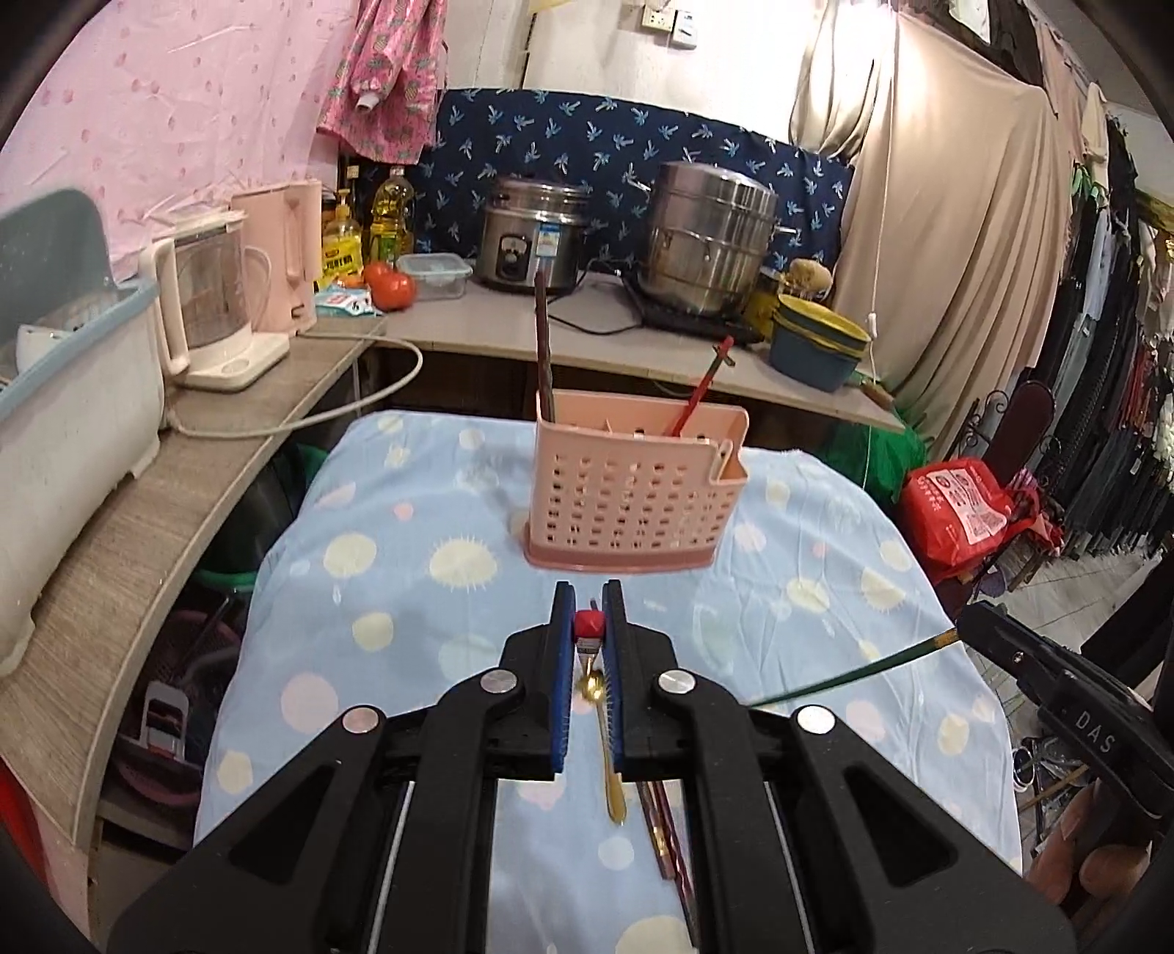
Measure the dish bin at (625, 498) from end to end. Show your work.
True span ≈ 15.9 cm
Endpoints: (629, 572), (646, 398)
Span in the image = √((646 − 629)² + (572 − 398)²) = 175 px
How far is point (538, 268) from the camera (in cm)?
90.0
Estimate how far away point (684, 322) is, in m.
0.90
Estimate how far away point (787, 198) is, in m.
1.00
